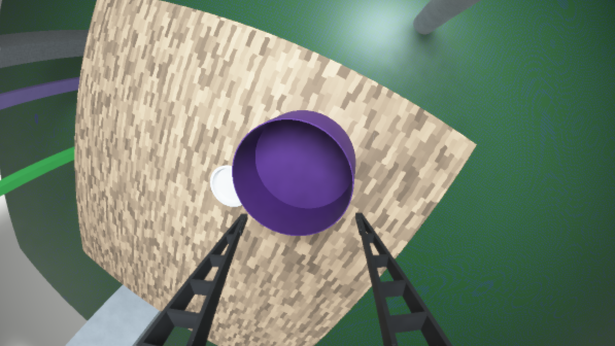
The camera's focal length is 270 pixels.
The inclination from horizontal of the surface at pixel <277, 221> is 90°.
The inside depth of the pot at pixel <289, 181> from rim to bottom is 0.09 metres.
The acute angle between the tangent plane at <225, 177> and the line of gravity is 89°.
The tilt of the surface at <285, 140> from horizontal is 0°.
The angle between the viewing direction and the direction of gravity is 23°.
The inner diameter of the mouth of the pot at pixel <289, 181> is 0.17 metres.
